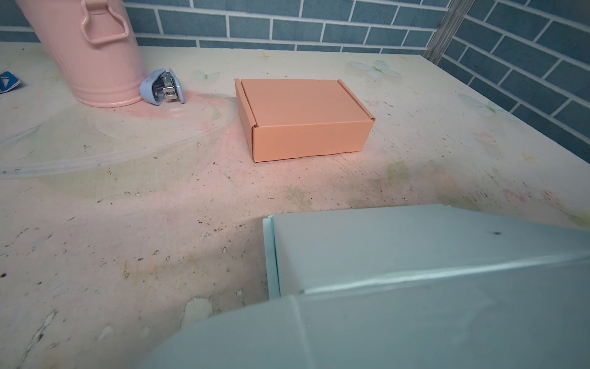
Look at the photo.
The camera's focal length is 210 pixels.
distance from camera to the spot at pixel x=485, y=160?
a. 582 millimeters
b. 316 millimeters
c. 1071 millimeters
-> b
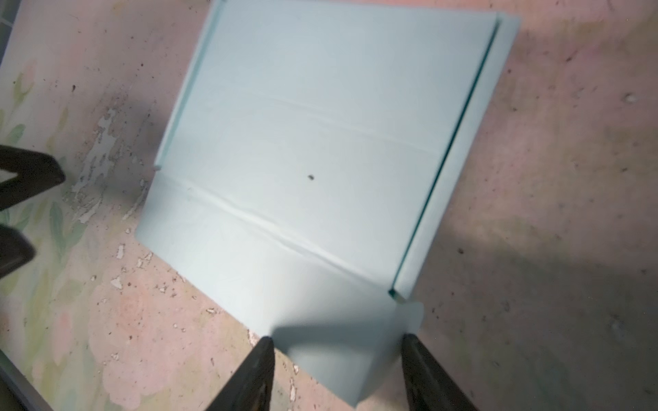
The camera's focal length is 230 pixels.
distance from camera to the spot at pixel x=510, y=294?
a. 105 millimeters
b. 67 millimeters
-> a
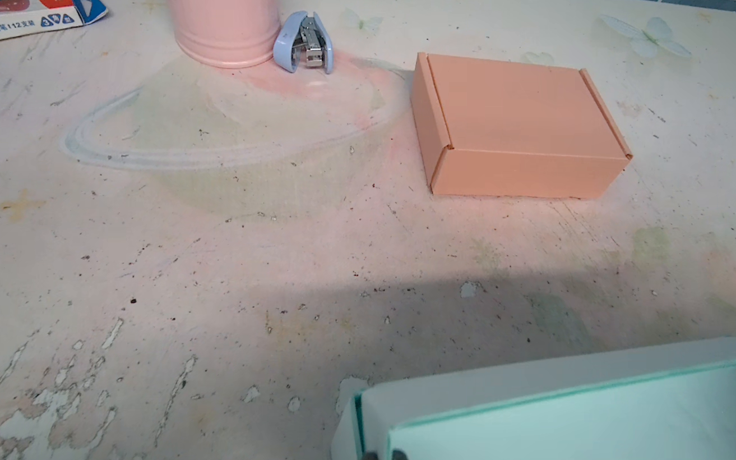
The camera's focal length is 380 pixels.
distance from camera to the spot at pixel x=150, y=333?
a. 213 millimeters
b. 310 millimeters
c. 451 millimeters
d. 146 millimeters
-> a
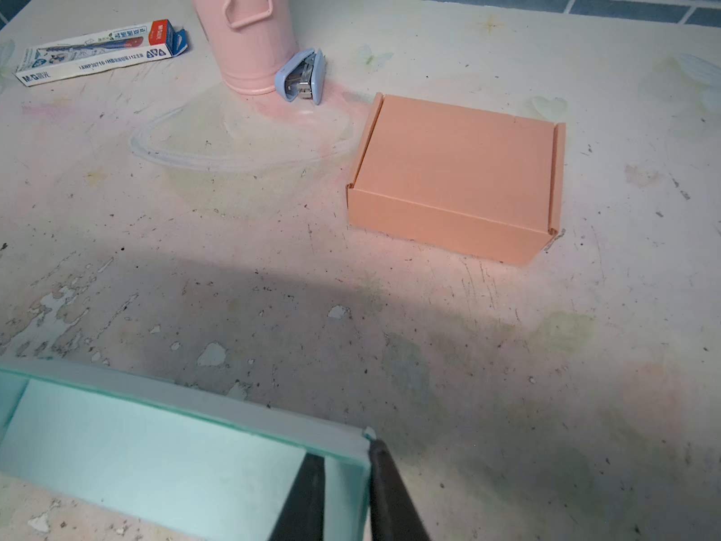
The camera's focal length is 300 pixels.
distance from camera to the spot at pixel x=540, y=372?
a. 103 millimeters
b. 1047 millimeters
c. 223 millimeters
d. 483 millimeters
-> c
